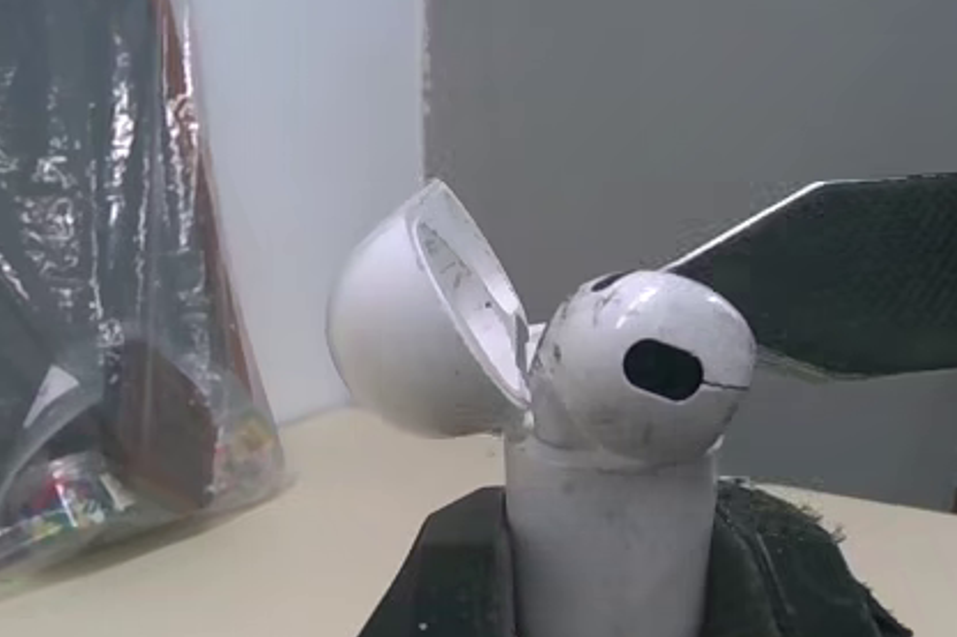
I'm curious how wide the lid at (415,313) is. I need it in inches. Approx. 0.7 in
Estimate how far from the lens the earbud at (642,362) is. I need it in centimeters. Approx. 7.1 cm
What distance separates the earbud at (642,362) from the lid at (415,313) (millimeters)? Approx. 20 mm
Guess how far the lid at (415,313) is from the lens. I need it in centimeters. Approx. 7.6 cm
